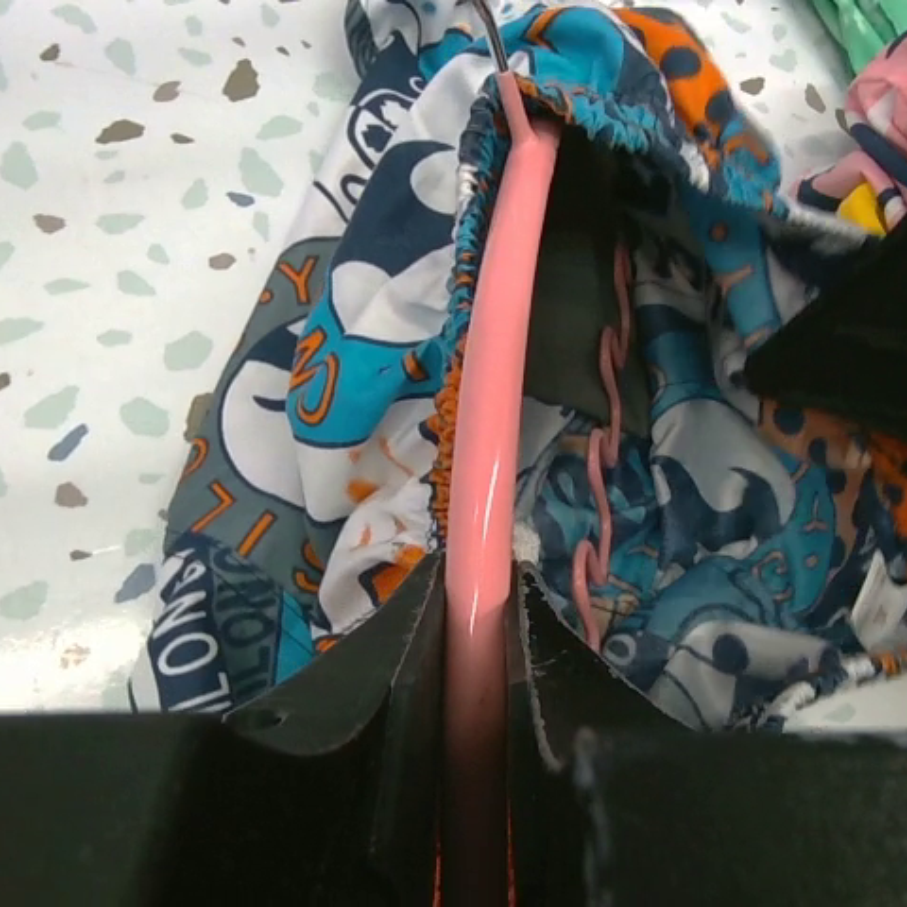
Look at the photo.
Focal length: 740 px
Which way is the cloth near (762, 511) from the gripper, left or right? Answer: Right.
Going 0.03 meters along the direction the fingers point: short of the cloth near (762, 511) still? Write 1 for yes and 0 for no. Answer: 1
